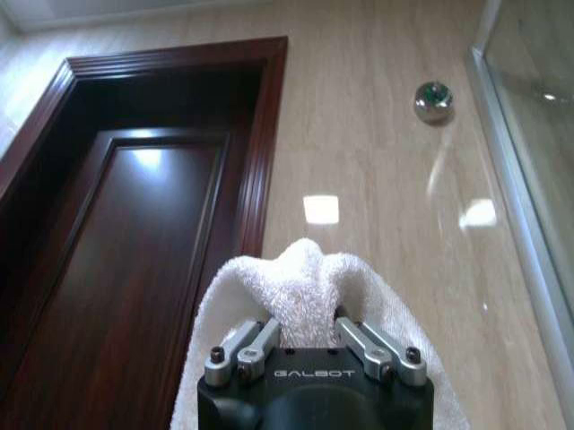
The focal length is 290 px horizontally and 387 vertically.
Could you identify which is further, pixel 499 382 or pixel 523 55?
pixel 523 55

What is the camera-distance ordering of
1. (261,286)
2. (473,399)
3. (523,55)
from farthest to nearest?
(523,55)
(473,399)
(261,286)

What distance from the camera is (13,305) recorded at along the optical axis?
2.571 feet

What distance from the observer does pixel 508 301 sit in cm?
51.8

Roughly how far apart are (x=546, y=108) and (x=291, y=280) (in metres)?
0.648

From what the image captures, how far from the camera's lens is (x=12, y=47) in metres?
1.226

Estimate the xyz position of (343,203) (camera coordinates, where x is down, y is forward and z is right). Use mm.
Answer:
(-32, 658, 121)

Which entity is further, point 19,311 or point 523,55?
point 19,311

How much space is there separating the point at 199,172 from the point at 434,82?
2.269ft

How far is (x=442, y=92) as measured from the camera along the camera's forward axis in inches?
28.98

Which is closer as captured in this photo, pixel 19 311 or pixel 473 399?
pixel 473 399

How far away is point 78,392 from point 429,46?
3.766ft

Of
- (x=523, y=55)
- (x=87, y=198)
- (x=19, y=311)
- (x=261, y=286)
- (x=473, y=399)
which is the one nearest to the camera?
(x=261, y=286)

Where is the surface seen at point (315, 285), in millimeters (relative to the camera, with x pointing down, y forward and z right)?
(30, 186, 16)

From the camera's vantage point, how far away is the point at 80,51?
113.2cm

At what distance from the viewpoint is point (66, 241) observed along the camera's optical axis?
2.811 ft

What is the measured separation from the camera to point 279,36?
3.222 ft

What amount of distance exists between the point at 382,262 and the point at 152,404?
0.537 metres

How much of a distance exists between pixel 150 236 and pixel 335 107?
0.589 meters

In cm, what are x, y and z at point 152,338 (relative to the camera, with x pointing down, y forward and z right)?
(20.6, 68.5, -32.8)

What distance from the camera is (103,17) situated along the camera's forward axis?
1202mm

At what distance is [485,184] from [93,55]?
135.0 cm

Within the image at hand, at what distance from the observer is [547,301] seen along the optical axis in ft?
1.579
